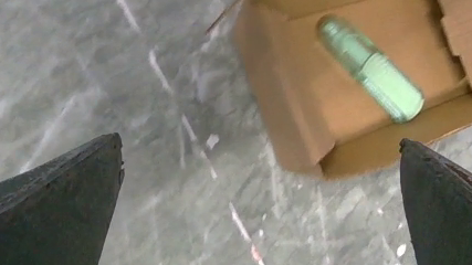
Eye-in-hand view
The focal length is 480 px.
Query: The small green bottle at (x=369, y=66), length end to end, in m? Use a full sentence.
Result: Taking its longest dimension, the small green bottle at (x=369, y=66) measures about 0.086 m.
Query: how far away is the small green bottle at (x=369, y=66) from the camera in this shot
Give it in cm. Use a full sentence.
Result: The small green bottle at (x=369, y=66) is at a depth of 30.3 cm.
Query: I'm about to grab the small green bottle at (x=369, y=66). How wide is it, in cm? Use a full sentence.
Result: A gripper closing on the small green bottle at (x=369, y=66) needs an opening of about 2.4 cm.
